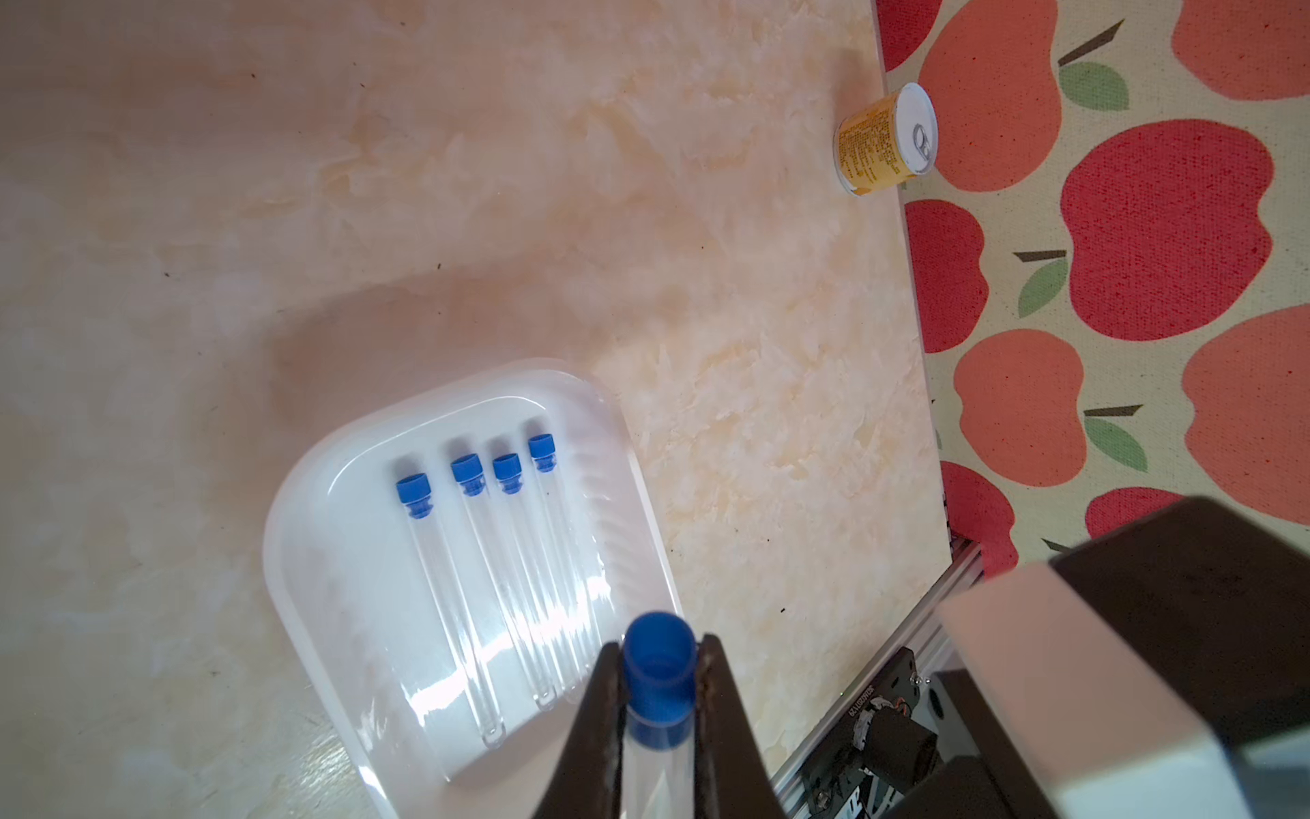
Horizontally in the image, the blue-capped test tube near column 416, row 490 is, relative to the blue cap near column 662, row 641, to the left.
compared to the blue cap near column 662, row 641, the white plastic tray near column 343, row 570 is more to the left in this shot.
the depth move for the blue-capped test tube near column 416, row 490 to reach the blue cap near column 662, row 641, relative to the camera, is closer
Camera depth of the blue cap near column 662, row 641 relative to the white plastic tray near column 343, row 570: closer.
